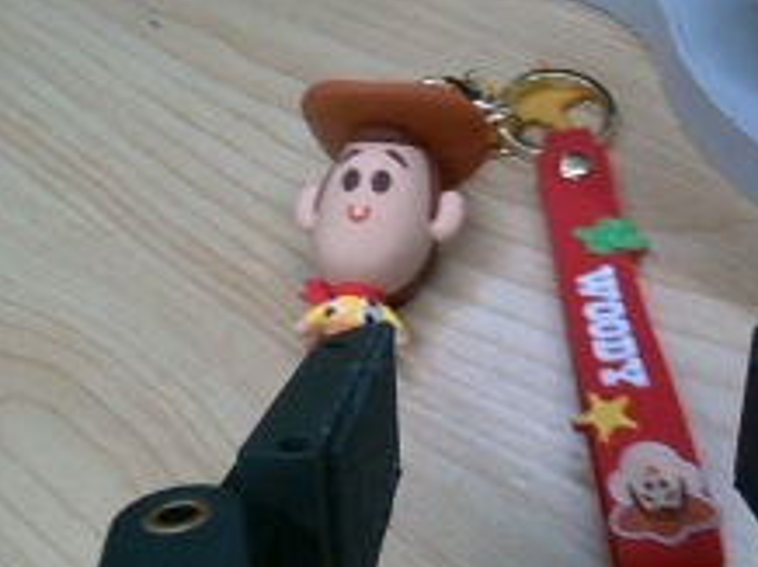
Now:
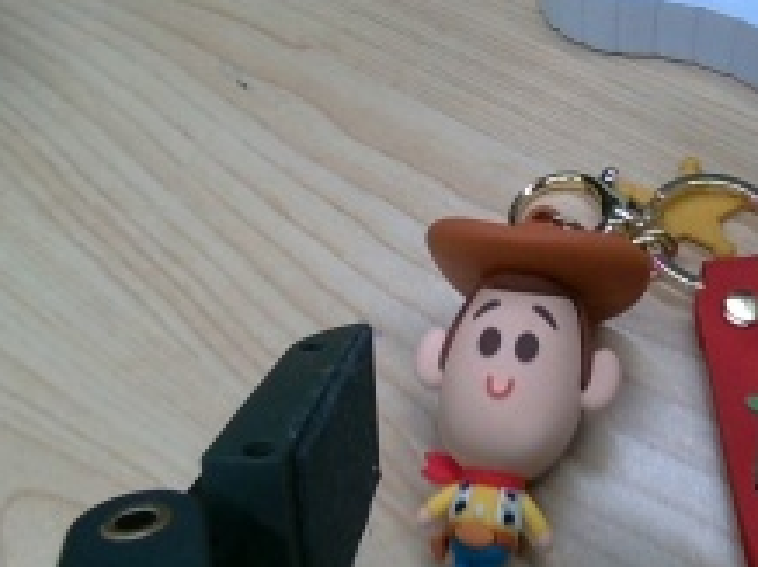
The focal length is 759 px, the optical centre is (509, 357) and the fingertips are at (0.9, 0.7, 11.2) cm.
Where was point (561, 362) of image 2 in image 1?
[411, 195]
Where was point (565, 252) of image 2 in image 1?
[410, 100]
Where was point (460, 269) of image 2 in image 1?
[330, 129]
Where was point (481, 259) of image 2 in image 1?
[345, 116]
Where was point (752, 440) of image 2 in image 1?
[576, 261]
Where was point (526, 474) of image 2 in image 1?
[385, 289]
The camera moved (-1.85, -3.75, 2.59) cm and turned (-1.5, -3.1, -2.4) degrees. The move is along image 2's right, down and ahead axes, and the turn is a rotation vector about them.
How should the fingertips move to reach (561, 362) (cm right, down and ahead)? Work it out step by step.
Match in image 1: (411, 195)
Lens distortion: small
With the camera's turn undone = (411, 195) rotated by (1.5, 3.1, 2.4) degrees = (459, 172)
Disparity in y = 172 - 362 = -190 px
Pixels from centre = 172 - 357 = -185 px
Depth = (focal length × move down - pixels from centre × move ahead) / disparity = (759 × (-3.75) - (-185) × 2.59) / (-190) = (-2846.25 - (-479.15)) / (-190) = -2367.1 / (-190) = 12.5 cm
Right of the camera = (x - centre x) × depth / focal length = (561 - 509) × 12.5 / 759 = 0.9 cm
Down from the camera = (y - centre y) × depth / focal length = (362 - 357) × 12.5 / 759 = 0.1 cm
Offset = (right, down, depth) - fingertips = (0.9, 0.1, 12.5) - (0.9, 0.7, 11.2) = (0.0, -0.6, 1.3) cm
Would the fingertips close on that exact spot? maybe
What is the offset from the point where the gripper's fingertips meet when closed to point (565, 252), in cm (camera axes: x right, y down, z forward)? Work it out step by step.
Match in image 1: (410, 100)
Lens distortion: small
With the camera's turn undone = (410, 100) rotated by (1.5, 3.1, 2.4) degrees = (462, 76)
Disparity in y = 76 - 252 = -176 px
Pixels from centre = 76 - 357 = -281 px
Depth = (focal length × move down - pixels from centre × move ahead) / disparity = (759 × (-3.75) - (-281) × 2.59) / (-176) = (-2846.25 - (-727.79)) / (-176) = -2118.46 / (-176) = 12.0 cm
Right of the camera = (x - centre x) × depth / focal length = (565 - 509) × 12.0 / 759 = 0.9 cm
Down from the camera = (y - centre y) × depth / focal length = (252 - 357) × 12.0 / 759 = -1.7 cm
Offset = (right, down, depth) - fingertips = (0.9, -1.7, 12.0) - (0.9, 0.7, 11.2) = (0.0, -2.4, 0.8) cm
Would the fingertips close on that exact spot? no
